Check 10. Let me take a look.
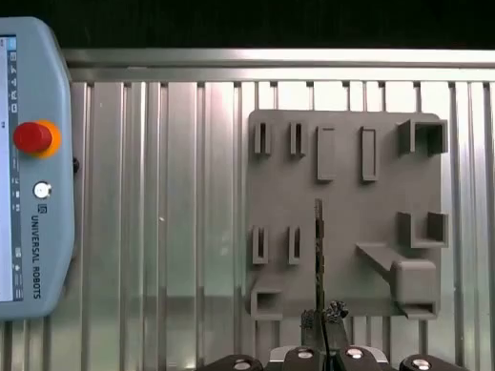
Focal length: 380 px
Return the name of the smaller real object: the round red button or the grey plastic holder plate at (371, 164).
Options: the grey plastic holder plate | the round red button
the round red button
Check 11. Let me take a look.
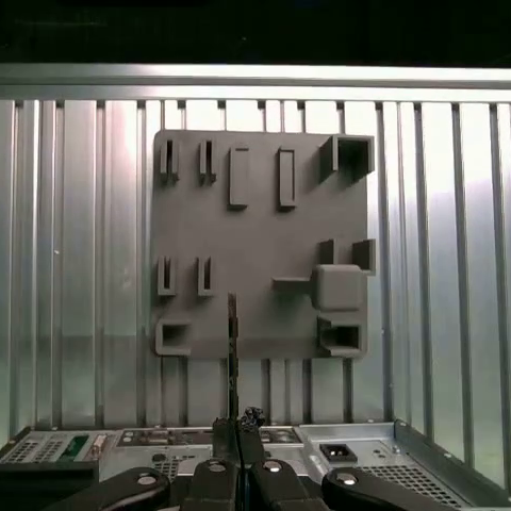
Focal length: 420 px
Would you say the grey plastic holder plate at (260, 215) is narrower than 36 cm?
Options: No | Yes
Yes
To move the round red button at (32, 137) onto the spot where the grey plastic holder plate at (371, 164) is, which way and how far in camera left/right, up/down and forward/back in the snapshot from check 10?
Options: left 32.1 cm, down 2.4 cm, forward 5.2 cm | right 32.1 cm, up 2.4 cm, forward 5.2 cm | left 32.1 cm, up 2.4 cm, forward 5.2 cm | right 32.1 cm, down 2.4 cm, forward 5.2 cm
right 32.1 cm, down 2.4 cm, forward 5.2 cm
